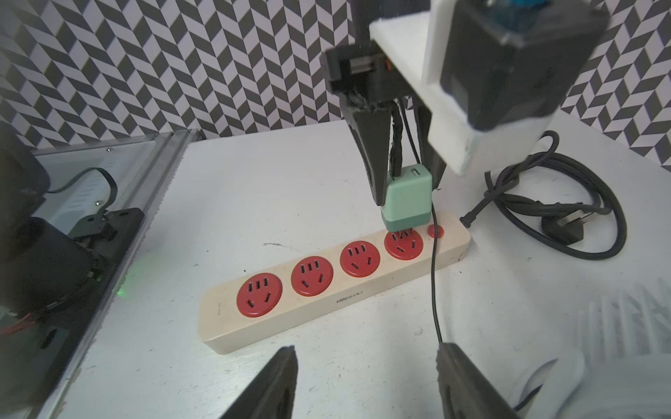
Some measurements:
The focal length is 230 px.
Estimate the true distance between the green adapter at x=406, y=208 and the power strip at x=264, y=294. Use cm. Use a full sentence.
The real-world distance between the green adapter at x=406, y=208 and the power strip at x=264, y=294 is approximately 13.8 cm.
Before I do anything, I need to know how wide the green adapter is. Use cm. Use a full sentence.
The green adapter measures 3.8 cm across.
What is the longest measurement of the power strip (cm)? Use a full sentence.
Taking its longest dimension, the power strip measures about 21.8 cm.
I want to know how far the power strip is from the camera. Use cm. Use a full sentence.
From the viewpoint of this photo, the power strip is 19.7 cm away.
